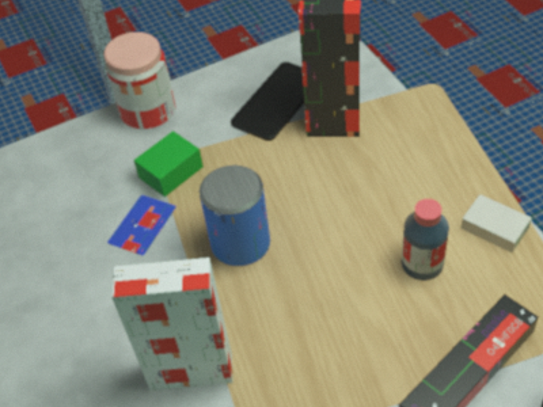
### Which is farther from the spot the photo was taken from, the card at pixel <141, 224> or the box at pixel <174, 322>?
The card.

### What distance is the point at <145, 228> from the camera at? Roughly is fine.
1.08 m.

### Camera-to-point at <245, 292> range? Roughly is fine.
1.01 m.

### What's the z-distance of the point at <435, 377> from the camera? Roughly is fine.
0.88 m.

